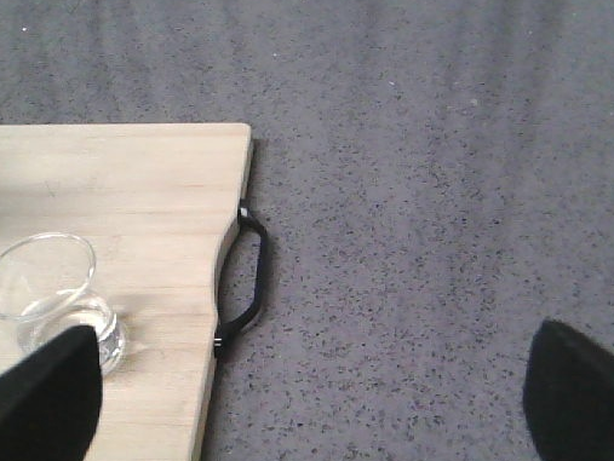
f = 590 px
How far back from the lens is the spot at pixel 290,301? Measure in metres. 0.344
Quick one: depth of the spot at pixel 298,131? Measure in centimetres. 46.4
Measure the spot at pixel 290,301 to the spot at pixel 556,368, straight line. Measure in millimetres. 244
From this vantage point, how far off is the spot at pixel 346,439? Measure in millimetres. 284
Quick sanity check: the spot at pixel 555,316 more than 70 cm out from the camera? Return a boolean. False
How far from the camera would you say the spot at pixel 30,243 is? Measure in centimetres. 28.1
